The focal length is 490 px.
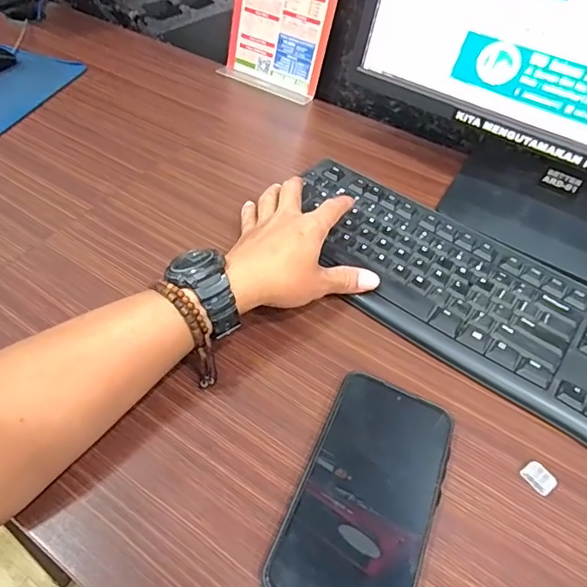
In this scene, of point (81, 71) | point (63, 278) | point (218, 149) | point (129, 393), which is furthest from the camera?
point (81, 71)

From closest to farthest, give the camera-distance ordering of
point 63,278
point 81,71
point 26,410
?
point 26,410
point 63,278
point 81,71

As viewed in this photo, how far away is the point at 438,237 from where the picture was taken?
48.5cm

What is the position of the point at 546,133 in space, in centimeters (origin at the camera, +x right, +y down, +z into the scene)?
(24.0, -15.7, 49.5)

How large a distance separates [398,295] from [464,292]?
0.190 ft

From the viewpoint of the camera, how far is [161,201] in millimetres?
510

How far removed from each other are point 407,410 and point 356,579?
0.116 meters

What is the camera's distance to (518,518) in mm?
343

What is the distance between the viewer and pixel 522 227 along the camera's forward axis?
533mm

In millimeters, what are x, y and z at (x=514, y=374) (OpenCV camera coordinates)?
(165, 60, 400)

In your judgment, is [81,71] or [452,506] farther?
[81,71]

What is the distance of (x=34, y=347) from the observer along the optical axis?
282 mm

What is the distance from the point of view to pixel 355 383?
36.8 centimetres

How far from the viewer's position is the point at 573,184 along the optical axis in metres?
0.553

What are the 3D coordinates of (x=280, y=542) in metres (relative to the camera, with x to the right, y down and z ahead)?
(-0.010, 0.146, 0.297)

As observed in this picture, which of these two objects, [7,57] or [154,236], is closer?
[154,236]

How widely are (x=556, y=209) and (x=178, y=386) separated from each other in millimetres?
448

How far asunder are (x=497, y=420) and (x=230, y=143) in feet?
1.395

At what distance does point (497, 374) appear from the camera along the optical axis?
402mm

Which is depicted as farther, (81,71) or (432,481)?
(81,71)

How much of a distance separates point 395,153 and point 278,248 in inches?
13.63

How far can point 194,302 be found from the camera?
0.320 metres

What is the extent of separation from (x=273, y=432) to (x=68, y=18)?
0.824 m
